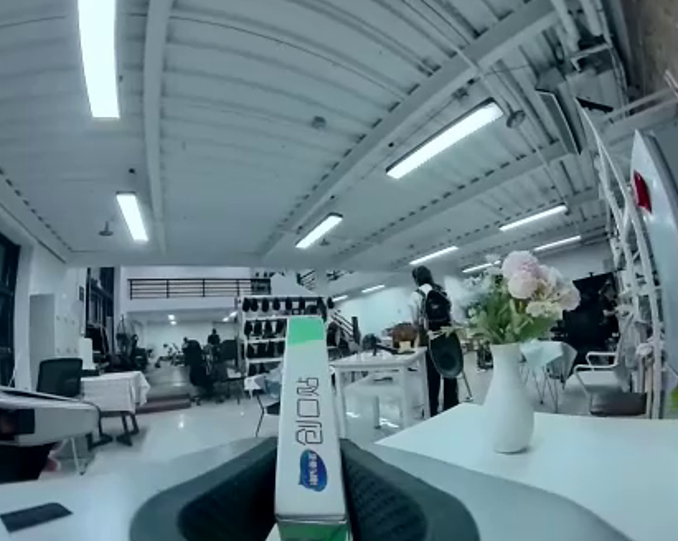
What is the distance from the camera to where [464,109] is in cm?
212.5

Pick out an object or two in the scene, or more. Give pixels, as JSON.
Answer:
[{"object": "box", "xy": [307, 441]}]

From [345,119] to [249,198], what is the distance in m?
1.641

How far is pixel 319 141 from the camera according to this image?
2.440 meters

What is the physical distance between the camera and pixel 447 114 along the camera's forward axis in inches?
86.32

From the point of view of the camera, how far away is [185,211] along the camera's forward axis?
3.128 m

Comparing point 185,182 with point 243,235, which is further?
point 243,235

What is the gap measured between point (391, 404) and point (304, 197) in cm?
294.9

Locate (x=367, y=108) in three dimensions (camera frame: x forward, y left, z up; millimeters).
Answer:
(2109, -268, 1443)

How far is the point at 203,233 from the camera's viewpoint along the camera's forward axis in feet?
12.615

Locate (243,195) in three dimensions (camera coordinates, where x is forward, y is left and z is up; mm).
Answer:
(3109, 1211, 1007)

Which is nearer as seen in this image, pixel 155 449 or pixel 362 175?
pixel 155 449

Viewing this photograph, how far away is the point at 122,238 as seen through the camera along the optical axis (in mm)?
3296

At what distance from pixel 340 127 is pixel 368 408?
3.076 metres

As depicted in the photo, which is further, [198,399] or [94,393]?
[198,399]

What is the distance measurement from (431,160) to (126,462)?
14.513 feet

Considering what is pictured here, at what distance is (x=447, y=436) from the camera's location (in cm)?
44.9

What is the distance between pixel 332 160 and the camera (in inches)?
108.95
